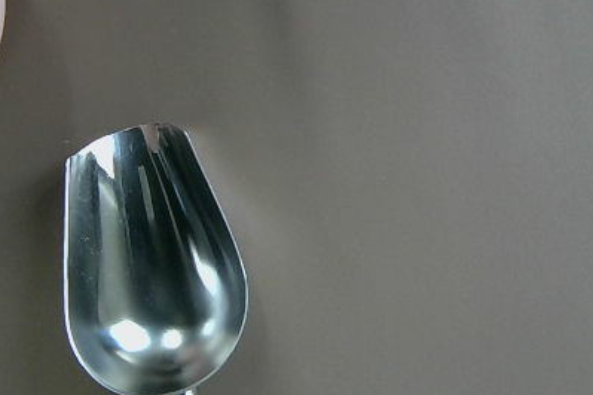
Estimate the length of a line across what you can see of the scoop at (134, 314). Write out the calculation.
Real size ≈ 9.6 cm
Edges: (64, 314), (245, 314)
Size in the image = 245 - 64 = 181 px
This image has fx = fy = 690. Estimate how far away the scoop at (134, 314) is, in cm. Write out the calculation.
Distance = focal length × real size / size in the image = 690 × 9.6 / 181 = 36.6 cm
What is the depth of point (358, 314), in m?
0.397
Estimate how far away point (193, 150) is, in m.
0.379
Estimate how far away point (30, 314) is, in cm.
39.9
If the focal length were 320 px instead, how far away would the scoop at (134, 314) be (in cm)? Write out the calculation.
Distance = focal length × real size / size in the image = 320 × 9.6 / 181 = 17.0 cm
